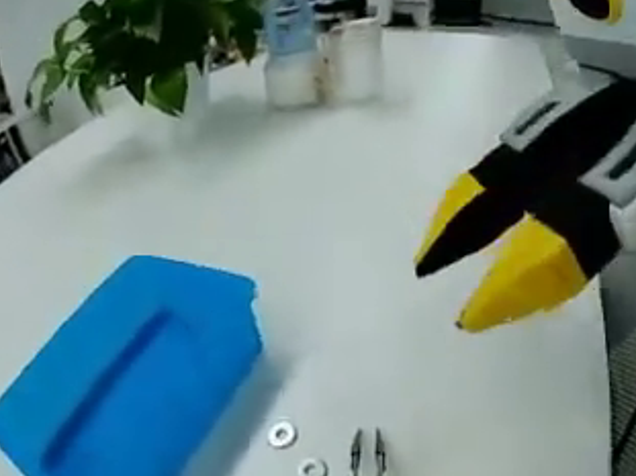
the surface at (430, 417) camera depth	22.0 cm
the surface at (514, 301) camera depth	14.0 cm
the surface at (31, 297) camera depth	39.7 cm
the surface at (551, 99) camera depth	17.4 cm
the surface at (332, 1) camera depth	155.8 cm
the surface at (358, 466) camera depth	20.2 cm
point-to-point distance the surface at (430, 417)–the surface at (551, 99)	18.1 cm
